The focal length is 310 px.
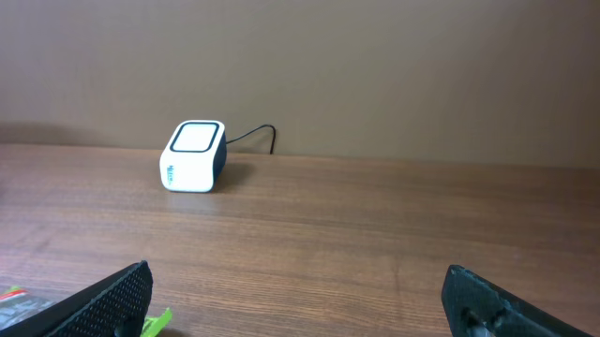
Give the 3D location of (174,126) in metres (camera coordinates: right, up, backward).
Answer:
(-0.263, 0.087, -0.652)

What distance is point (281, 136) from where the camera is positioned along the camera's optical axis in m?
0.631

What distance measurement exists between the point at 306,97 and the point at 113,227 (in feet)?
1.268

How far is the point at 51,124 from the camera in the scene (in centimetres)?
68.8

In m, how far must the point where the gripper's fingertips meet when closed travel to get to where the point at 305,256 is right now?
0.280

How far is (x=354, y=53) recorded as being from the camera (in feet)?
1.776

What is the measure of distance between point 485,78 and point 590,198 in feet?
0.825

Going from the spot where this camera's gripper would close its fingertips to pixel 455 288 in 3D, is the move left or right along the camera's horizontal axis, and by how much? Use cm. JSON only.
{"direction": "right", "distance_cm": 4.6}

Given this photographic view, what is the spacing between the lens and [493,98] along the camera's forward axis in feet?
1.790

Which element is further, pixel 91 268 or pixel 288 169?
pixel 288 169

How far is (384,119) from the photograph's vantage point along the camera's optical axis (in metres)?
0.587

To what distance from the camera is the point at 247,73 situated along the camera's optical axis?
1.907 ft

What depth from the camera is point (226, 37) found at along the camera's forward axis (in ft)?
1.828

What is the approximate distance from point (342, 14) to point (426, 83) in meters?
0.193

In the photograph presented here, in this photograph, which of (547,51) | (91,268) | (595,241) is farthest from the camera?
(547,51)

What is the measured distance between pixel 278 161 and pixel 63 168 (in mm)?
420

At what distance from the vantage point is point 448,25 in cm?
50.3

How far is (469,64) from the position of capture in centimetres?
52.6

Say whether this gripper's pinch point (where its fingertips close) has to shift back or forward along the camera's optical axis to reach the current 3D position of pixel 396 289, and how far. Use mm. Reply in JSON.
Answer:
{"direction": "forward", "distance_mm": 223}

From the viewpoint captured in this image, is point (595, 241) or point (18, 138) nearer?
point (595, 241)

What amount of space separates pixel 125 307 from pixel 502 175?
0.630m

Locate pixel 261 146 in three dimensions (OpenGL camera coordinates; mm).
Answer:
(-77, 45, -647)

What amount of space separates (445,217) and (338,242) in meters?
0.168

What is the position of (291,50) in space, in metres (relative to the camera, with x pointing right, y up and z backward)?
(-0.011, 0.214, -0.552)

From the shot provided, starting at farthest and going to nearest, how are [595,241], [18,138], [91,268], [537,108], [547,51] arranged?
1. [18,138]
2. [537,108]
3. [547,51]
4. [595,241]
5. [91,268]

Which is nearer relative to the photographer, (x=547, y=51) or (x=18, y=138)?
(x=547, y=51)

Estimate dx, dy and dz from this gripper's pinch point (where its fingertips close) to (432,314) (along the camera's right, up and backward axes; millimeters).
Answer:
(130, -106, -195)
